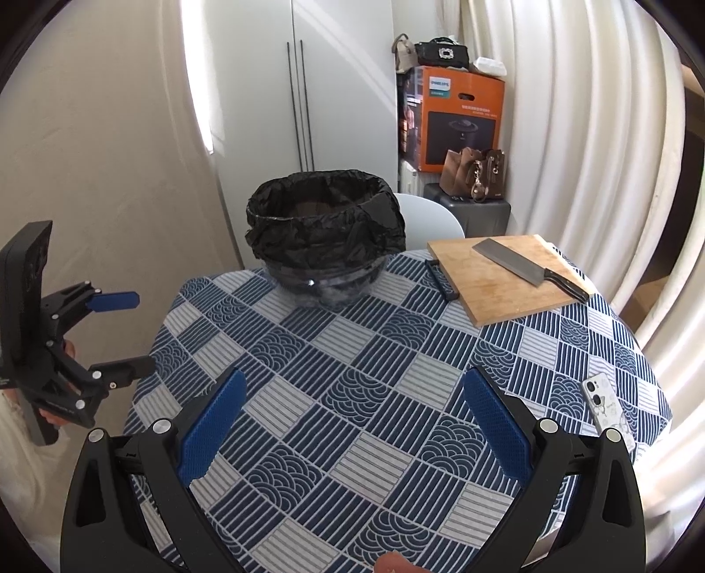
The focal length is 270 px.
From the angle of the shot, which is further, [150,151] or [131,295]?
[150,151]

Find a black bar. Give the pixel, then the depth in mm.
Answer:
[435,282], 510 mm

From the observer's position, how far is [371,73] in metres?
1.032

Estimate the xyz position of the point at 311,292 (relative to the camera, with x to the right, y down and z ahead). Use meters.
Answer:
(-0.063, -0.001, 0.429)

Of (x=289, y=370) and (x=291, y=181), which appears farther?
(x=291, y=181)

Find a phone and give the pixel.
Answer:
(610,412)

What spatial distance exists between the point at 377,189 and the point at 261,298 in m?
0.299

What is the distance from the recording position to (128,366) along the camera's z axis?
0.135m

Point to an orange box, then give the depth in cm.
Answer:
[458,119], 98.0 cm

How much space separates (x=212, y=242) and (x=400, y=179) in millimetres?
1082

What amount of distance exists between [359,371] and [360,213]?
21.9 cm

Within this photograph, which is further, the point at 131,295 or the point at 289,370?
the point at 289,370

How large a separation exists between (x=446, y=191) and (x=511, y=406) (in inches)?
47.45

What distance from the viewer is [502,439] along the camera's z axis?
75mm

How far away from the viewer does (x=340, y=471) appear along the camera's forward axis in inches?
10.64

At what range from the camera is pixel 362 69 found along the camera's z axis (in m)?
1.011

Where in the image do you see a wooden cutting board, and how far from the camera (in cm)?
(506,277), 48.8 cm

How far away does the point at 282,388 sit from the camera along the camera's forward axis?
361mm

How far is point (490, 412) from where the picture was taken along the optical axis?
8.6cm

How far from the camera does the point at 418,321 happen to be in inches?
17.47

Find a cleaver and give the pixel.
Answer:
[524, 264]

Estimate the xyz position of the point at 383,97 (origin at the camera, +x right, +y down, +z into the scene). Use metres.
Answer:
(0.162, -1.004, 1.124)
